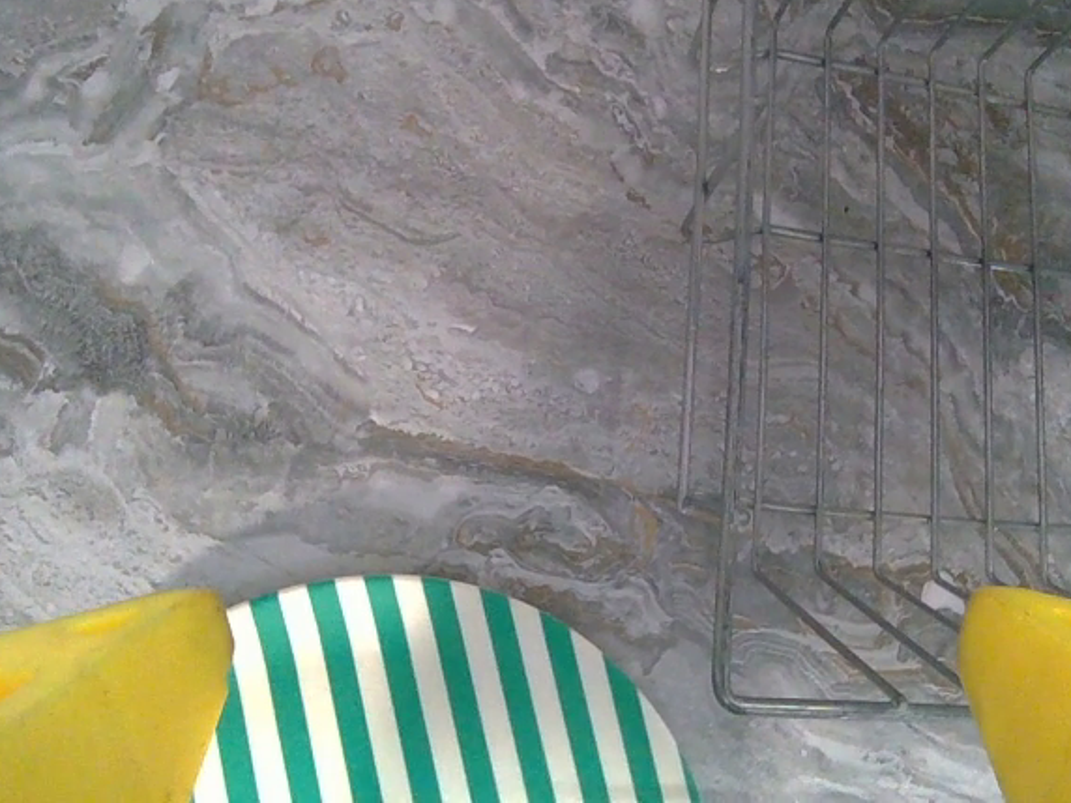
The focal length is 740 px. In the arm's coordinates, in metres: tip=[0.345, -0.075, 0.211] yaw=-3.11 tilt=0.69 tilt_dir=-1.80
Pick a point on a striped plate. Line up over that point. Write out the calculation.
Striped plate: pixel (394, 689)
Where the gripper would land: (488, 552)
Gap right in the picture ~ -0.033 m
Gap up in the picture ~ -0.047 m
Picture right, in the arm's axes = (cos(yaw), sin(yaw)) = (cos(-3.11), sin(-3.11)) = (-1.000, -0.032)
Picture up, in the arm's axes = (-sin(yaw), cos(yaw)) = (0.032, -1.000)
Move = gap right * picture right + gap up * picture up = -0.033 * (-1.000, -0.032) + (-0.047) * (0.032, -1.000) = (0.031, 0.048) m
Target = tip + move = (0.345, -0.075) + (0.031, 0.048) = (0.376, -0.027) m
Length of the move = sqrt(0.031**2 + 0.048**2) = 0.057 m
Lined up already (within 0.02 m)? 0.057 >= 0.02, so no
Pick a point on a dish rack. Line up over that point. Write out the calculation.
Dish rack: pixel (925, 227)
Where the gripper would land: (488, 552)
Gap right in the picture ~ 0.200 m
Gap up in the picture ~ 0.147 m
Picture right, in the arm's axes = (cos(yaw), sin(yaw)) = (cos(-3.11), sin(-3.11)) = (-1.000, -0.032)
Picture up, in the arm's axes = (-sin(yaw), cos(yaw)) = (0.032, -1.000)
Move = gap right * picture right + gap up * picture up = 0.200 * (-1.000, -0.032) + 0.147 * (0.032, -1.000) = (-0.195, -0.153) m
Target = tip + move = (0.345, -0.075) + (-0.195, -0.153) = (0.150, -0.228) m
Length of the move = sqrt((-0.195)**2 + (-0.153)**2) = 0.248 m
Lined up already (within 0.02 m)? 0.248 >= 0.02, so no
